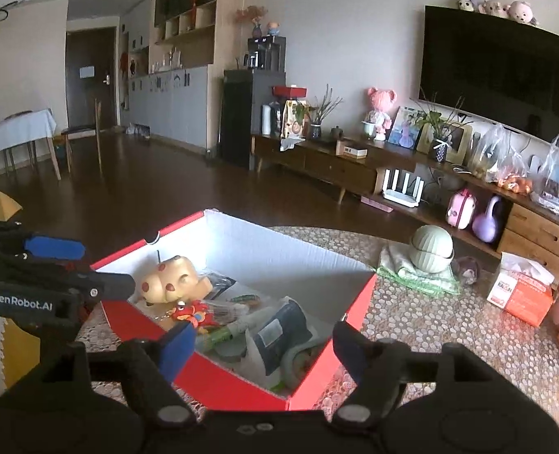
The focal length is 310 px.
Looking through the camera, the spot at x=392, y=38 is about 1.70 m away.
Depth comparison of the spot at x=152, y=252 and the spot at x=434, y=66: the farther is the spot at x=434, y=66.
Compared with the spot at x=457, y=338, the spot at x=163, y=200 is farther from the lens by 1.69 m.
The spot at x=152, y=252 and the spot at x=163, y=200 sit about 1.82 m from each other.
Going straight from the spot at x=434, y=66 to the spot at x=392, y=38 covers 0.38 m.
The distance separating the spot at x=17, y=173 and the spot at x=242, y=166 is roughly 3.10 m.
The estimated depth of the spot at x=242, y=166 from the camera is 2.71 m.
